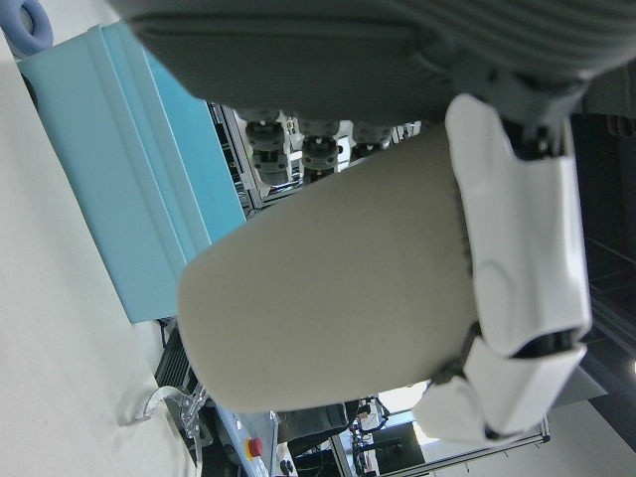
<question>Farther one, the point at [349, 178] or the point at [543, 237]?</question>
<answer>the point at [349, 178]</answer>
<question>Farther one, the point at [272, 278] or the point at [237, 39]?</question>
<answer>the point at [272, 278]</answer>
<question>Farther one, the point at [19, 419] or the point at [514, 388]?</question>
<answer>the point at [19, 419]</answer>
